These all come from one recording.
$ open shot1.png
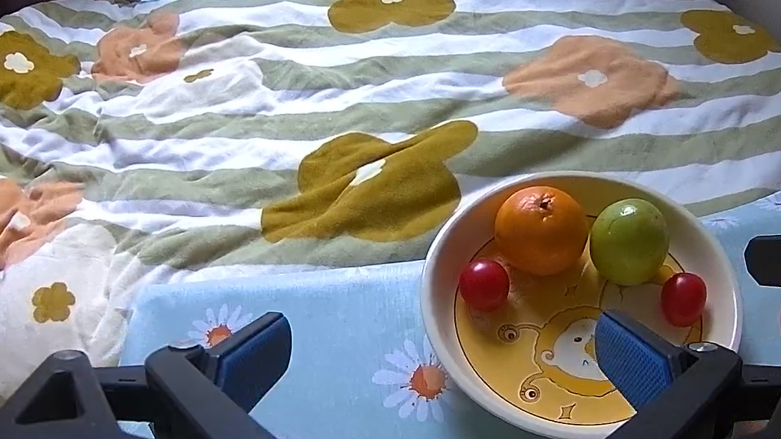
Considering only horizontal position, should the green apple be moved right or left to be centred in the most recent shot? left
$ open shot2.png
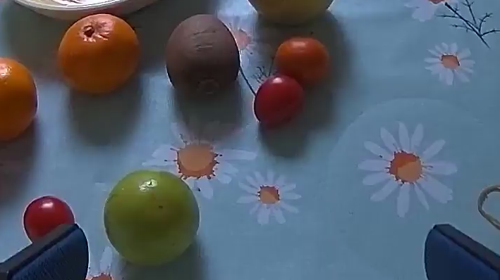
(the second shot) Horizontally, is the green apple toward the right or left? left
